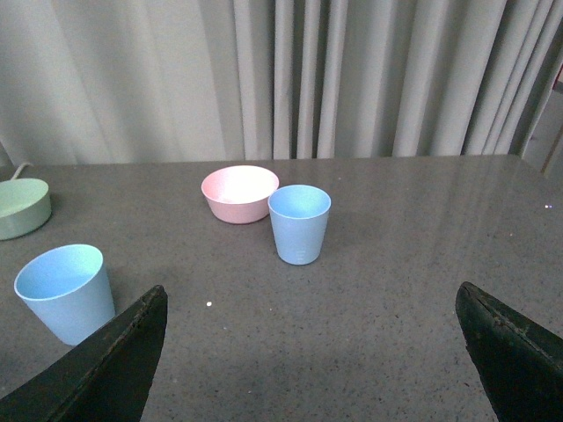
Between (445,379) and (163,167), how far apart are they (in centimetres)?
59.6

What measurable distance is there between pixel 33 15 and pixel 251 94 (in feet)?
1.226

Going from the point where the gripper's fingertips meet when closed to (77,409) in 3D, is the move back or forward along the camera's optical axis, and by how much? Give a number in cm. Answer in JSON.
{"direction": "back", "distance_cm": 3.8}

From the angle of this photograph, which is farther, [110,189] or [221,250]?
[110,189]

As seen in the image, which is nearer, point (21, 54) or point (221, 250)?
point (221, 250)

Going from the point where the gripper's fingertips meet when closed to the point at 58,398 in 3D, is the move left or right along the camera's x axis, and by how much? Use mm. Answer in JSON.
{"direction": "left", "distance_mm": 46}

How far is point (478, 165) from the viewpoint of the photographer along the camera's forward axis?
689mm

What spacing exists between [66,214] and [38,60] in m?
0.291

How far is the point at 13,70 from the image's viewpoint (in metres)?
0.630

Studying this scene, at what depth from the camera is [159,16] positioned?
0.569 meters

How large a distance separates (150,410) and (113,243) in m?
0.267

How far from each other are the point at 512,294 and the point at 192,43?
1.966 ft

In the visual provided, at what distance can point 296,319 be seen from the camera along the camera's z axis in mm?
378

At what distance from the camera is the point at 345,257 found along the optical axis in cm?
46.3

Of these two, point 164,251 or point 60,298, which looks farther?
point 164,251

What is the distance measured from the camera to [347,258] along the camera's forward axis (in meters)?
0.459

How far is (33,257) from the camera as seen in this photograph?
1.556ft

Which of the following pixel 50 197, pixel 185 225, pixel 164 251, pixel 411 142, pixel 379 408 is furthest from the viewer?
pixel 411 142

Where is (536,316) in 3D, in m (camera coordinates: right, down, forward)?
(0.277, 0.110, 0.377)

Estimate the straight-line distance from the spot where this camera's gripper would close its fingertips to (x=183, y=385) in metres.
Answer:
0.273

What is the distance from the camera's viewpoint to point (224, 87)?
0.637 m

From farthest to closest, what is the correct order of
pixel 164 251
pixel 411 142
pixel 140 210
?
1. pixel 411 142
2. pixel 140 210
3. pixel 164 251

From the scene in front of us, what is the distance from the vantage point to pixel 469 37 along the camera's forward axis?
58.9 centimetres

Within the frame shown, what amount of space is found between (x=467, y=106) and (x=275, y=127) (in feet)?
1.188

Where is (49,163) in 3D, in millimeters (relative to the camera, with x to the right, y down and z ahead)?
(-496, -111, 742)

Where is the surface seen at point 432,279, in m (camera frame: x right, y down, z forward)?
(0.184, 0.078, 0.426)

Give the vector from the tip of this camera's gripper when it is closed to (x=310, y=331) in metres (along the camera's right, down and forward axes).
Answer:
(0.022, 0.099, 0.264)
